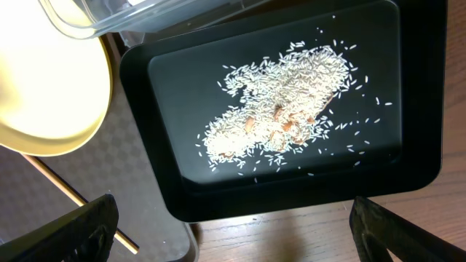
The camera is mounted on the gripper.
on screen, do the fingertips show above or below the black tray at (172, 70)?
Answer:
In the picture, the fingertips are below the black tray at (172, 70).
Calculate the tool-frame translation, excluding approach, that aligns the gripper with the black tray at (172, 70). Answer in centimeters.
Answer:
It's 6.2 cm to the left and 2.6 cm up in the gripper's frame.
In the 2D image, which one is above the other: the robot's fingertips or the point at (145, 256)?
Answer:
The robot's fingertips appear above the point at (145, 256) in the 2D image.
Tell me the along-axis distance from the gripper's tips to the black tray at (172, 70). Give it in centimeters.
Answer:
17.6 cm or so.
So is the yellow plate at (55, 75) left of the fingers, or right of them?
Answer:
Left for the yellow plate at (55, 75).
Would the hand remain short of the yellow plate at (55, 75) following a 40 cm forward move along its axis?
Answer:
No.
